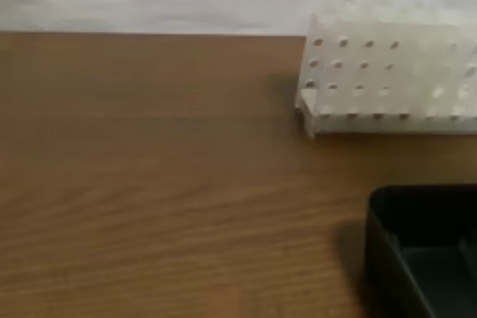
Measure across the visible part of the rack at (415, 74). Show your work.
Real size ≈ 10.0 cm
Edges: (411, 132), (428, 12)
Apparent size = √((428 - 411)² + (132 - 12)²) = 121 px
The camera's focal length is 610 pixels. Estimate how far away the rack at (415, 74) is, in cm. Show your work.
Distance = focal length × real size / apparent size = 610 × 10.0 / 121 = 50.4 cm
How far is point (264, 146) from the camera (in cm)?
47.0
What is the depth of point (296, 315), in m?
0.328
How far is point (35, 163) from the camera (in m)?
0.427
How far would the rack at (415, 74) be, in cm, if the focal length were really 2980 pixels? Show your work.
Distance = focal length × real size / apparent size = 2980 × 10.0 / 121 = 246.3 cm
